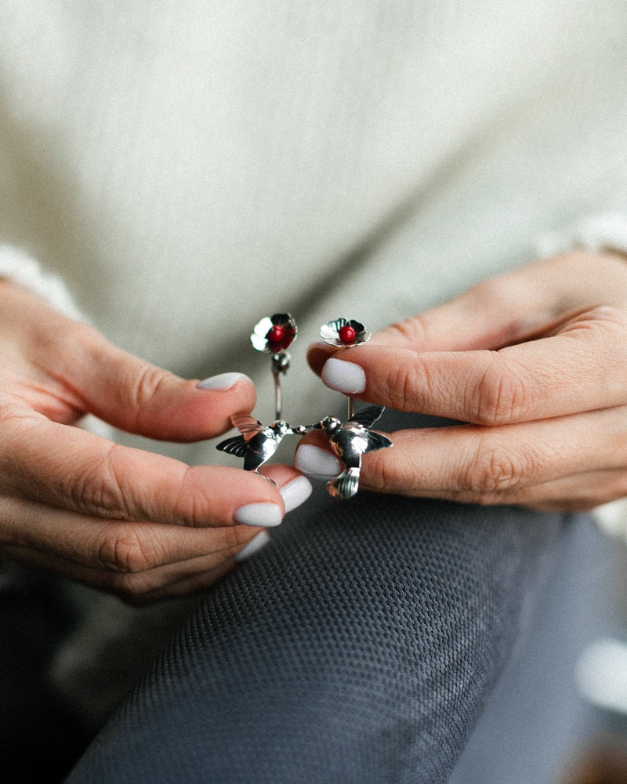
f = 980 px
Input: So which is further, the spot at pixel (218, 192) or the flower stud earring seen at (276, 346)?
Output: the spot at pixel (218, 192)
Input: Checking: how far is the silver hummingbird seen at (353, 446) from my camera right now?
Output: roughly 26.9cm
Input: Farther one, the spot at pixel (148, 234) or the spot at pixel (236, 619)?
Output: the spot at pixel (148, 234)
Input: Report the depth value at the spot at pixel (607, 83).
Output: roughly 36.3cm
